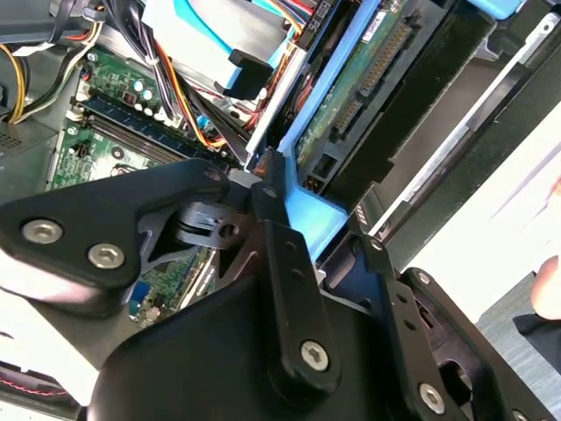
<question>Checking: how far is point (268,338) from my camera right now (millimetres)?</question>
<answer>67</answer>
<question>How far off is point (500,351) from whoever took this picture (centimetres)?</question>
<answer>167.6</answer>
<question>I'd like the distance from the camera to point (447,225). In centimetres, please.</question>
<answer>38.0</answer>
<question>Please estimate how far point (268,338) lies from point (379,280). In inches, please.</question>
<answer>1.7</answer>
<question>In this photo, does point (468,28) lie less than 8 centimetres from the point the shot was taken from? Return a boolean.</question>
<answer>False</answer>
